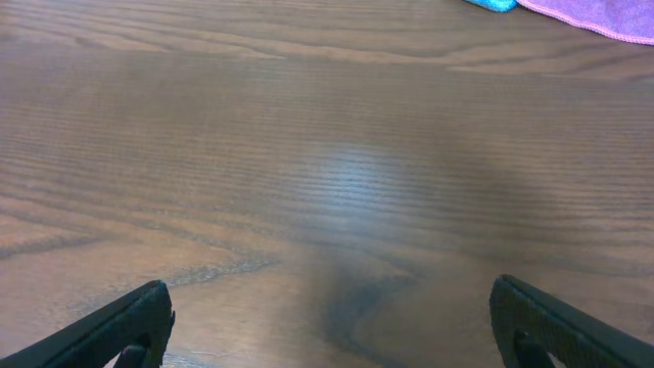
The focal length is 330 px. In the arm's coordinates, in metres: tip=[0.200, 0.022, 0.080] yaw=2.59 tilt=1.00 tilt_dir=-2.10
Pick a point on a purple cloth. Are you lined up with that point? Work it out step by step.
Purple cloth: pixel (618, 18)
Where the gripper would land if lowered straight down: (328, 346)
Gap right in the picture ≈ 0.255 m
Gap up in the picture ≈ 0.260 m
Picture right, in the arm's axes = (cos(yaw), sin(yaw)) = (cos(2.59), sin(2.59)) = (-0.852, 0.524)
Picture up, in the arm's axes = (-sin(yaw), cos(yaw)) = (-0.524, -0.852)
Move = gap right · picture right + gap up · picture up = 0.255 · (-0.852, 0.524) + 0.260 · (-0.524, -0.852) = (-0.354, -0.088) m
Target = tip + move = (0.200, 0.022) + (-0.354, -0.088) = (-0.154, -0.066) m
Length of the move = √((-0.354)² + (-0.088)²) = 0.365 m
Lined up (within 0.02 m)? 0.365 ≥ 0.02, so no
